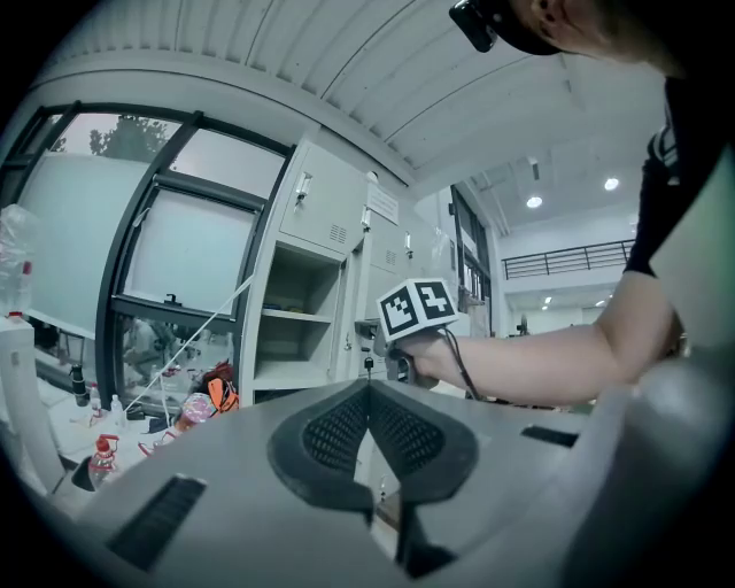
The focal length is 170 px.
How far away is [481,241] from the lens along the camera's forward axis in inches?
189.98

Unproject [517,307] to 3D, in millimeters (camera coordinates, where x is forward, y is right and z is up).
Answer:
(4996, 5354, -493)

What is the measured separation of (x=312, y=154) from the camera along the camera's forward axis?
0.58 meters

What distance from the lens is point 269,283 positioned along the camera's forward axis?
0.80 metres

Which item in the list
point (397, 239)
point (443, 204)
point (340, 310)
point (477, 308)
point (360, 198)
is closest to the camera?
point (340, 310)

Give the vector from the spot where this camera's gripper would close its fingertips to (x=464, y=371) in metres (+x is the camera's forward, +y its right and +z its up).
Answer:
(0.072, 0.110, -0.041)

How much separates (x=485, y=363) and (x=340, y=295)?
50.5 cm

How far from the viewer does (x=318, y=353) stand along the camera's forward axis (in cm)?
68.6

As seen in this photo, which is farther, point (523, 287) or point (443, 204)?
point (523, 287)

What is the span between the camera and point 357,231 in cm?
69.9

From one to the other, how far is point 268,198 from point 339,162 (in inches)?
30.70

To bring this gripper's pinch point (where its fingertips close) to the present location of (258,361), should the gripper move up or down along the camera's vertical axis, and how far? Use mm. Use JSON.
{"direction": "down", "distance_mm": 216}

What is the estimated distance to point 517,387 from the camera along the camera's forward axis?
0.14m

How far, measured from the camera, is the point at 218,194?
33.91 inches

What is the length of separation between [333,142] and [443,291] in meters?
1.68

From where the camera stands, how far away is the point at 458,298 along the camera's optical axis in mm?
2368

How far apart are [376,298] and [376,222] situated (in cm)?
35.4

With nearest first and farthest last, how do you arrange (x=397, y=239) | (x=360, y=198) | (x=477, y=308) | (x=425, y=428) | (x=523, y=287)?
(x=425, y=428)
(x=360, y=198)
(x=397, y=239)
(x=477, y=308)
(x=523, y=287)

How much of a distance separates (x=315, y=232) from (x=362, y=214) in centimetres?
25.5

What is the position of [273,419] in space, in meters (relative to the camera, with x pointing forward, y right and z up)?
(0.059, -0.039, -0.054)

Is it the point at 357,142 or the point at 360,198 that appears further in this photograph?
the point at 357,142

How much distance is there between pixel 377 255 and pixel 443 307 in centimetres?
57.8

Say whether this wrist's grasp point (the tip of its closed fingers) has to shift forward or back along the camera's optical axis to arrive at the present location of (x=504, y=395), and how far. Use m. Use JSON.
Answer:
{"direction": "forward", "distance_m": 0.040}

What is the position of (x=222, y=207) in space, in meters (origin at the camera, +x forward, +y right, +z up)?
(0.925, -0.992, 0.596)

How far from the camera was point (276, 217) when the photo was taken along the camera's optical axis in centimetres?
49.5

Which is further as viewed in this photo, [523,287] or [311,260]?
[523,287]

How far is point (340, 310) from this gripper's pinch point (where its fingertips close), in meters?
0.49
